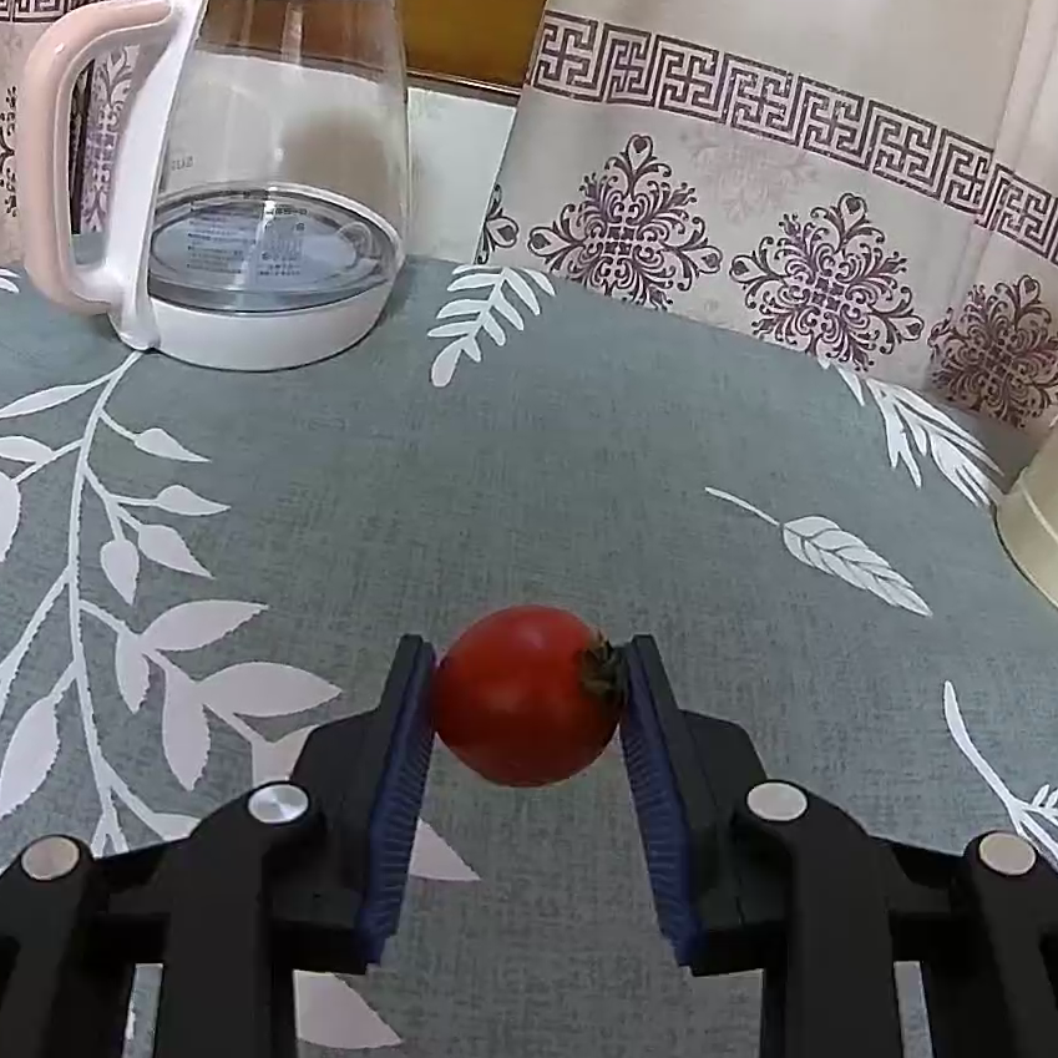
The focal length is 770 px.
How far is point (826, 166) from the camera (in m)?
0.46
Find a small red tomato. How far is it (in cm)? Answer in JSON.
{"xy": [526, 689], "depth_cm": 10.8}
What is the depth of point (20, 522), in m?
0.21
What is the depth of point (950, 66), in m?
0.40
